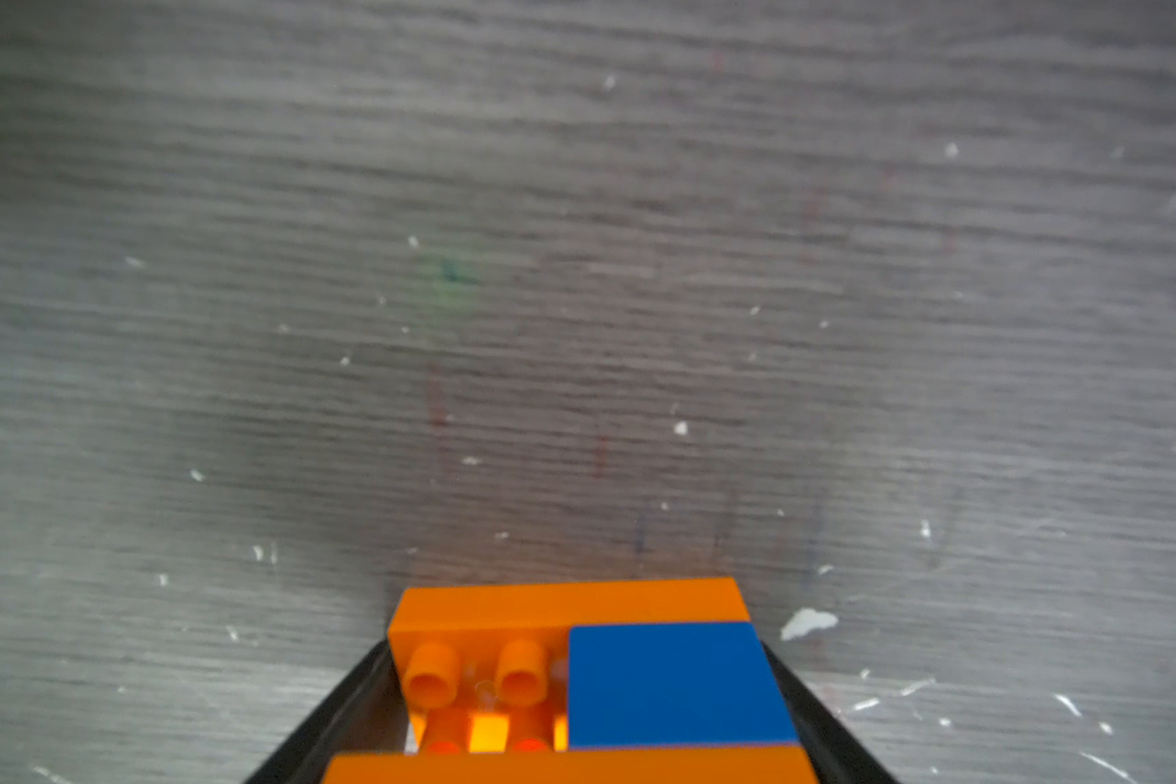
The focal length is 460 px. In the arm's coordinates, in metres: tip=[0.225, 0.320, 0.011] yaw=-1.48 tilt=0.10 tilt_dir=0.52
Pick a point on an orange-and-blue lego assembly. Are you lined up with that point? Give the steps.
Orange-and-blue lego assembly: pixel (563, 603)
Spot straight below the gripper: (587, 660)
Error right in the picture ≈ -0.004 m
Error up in the picture ≈ 0.019 m
Picture right, in the arm's axes = (cos(yaw), sin(yaw)) = (cos(-1.48), sin(-1.48)) = (0.091, -0.996)
Picture up, in the arm's axes = (-sin(yaw), cos(yaw)) = (0.996, 0.091)
Move = error right × picture right + error up × picture up = -0.004 × (0.091, -0.996) + 0.019 × (0.996, 0.091) = (0.019, 0.006) m
New position = tip + move = (0.225, 0.320) + (0.019, 0.006) = (0.244, 0.326) m
Length of the move = √(0.019² + 0.006²) = 0.01992 m
Lined up (within 0.02 m)? 0.01992 < 0.02, so yes
